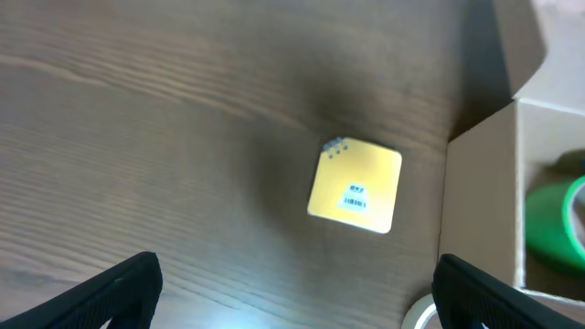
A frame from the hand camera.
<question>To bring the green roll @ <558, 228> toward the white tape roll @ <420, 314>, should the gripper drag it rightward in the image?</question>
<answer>no</answer>
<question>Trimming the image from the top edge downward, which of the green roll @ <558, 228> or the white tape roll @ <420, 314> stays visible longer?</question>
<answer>the white tape roll</answer>
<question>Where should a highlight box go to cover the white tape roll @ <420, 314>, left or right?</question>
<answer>right</answer>
